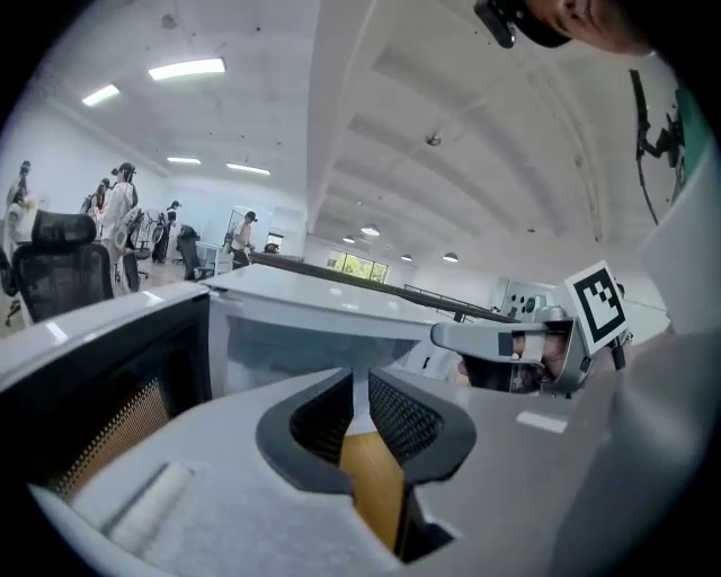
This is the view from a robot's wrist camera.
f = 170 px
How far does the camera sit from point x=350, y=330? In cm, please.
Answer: roughly 21.4 centimeters
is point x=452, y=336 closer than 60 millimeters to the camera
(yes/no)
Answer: no
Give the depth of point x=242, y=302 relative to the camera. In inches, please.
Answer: roughly 6.1 inches
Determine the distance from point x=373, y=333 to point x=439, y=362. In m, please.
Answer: roughly 0.158 meters
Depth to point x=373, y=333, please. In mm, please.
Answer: roughly 229 millimeters
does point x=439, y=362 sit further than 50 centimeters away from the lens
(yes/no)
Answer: no
